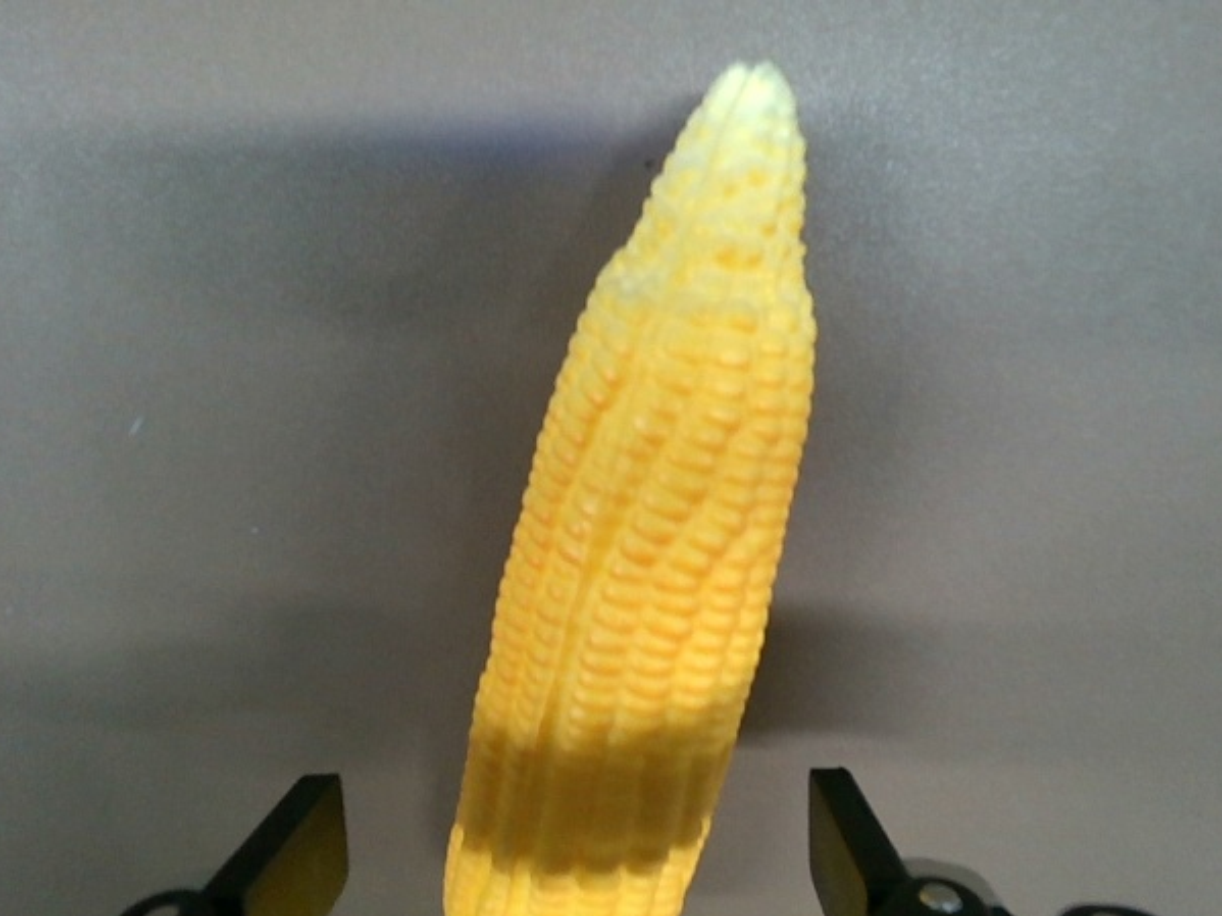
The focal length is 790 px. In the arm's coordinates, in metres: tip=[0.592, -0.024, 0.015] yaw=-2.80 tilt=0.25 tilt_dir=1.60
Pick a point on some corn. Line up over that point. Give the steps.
Corn: at (633, 602)
Spot straight below the gripper: (579, 780)
Gap right in the image ≈ 0.013 m
Gap up in the image ≈ 0.055 m
Image right, in the arm's axes = (cos(yaw), sin(yaw)) = (cos(-2.80), sin(-2.80)) = (-0.942, -0.335)
Image up, in the arm's axes = (-sin(yaw), cos(yaw)) = (0.335, -0.942)
Move = gap right × image right + gap up × image up = 0.013 × (-0.942, -0.335) + 0.055 × (0.335, -0.942) = (0.006, -0.056) m
New position = tip + move = (0.592, -0.024) + (0.006, -0.056) = (0.598, -0.080) m
Length of the move = √(0.006² + (-0.056)²) = 0.056 m
Lined up already (within 0.02 m)? 0.056 ≥ 0.02, so no
